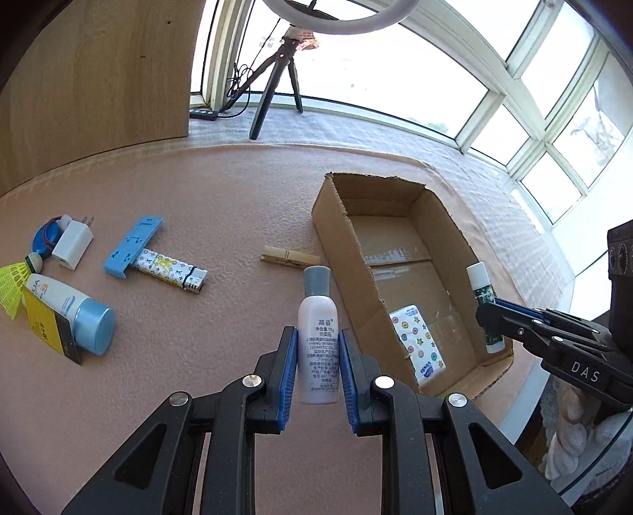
How far does the point at 480,141 lie from the point of view of this shot? Answer: Roughly 88.6 cm.
Who's closer to the camera, the tissue pack or the point at 290,117? Answer: The tissue pack.
Give the pixel coordinates of the table. Answer: 198,198
